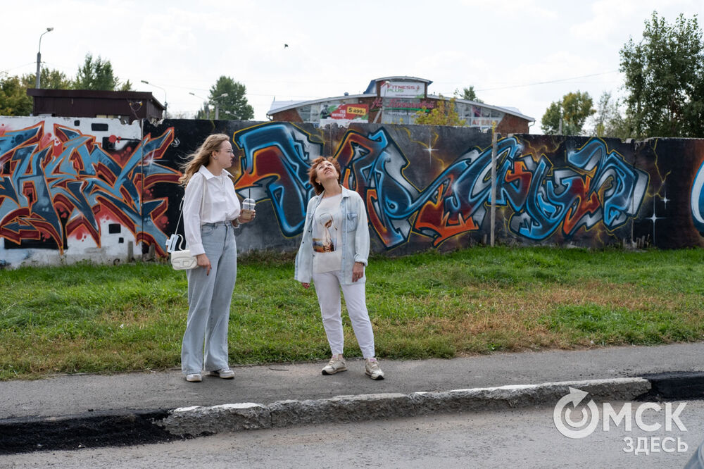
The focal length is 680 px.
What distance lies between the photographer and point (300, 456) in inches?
160

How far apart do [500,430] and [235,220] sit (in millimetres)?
2519

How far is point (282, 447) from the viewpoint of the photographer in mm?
4262

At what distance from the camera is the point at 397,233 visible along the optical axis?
1070cm

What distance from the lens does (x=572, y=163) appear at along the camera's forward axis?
450 inches

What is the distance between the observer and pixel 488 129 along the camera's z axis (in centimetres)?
1206

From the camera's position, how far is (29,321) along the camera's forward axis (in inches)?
260

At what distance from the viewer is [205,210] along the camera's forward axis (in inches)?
204

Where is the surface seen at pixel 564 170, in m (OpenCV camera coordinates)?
(3.55, -1.06, 11.39)

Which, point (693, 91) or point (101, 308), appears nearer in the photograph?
point (101, 308)

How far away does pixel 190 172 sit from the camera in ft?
17.4

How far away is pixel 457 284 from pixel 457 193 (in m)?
2.59

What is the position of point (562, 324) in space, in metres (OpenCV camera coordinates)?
(2.14, 0.91, 6.91)

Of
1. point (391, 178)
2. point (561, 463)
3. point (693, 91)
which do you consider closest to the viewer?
point (561, 463)

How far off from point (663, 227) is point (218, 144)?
369 inches

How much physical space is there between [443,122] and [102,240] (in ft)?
92.2

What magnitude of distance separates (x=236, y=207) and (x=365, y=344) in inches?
58.4

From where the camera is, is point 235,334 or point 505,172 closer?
point 235,334

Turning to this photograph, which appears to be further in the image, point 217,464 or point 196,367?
point 196,367

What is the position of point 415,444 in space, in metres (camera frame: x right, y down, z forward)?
(0.40, 1.32, 4.29)

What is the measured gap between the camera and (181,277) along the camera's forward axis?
8961 millimetres

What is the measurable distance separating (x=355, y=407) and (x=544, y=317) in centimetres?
316

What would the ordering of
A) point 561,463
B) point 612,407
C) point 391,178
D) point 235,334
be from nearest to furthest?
point 561,463 → point 612,407 → point 235,334 → point 391,178
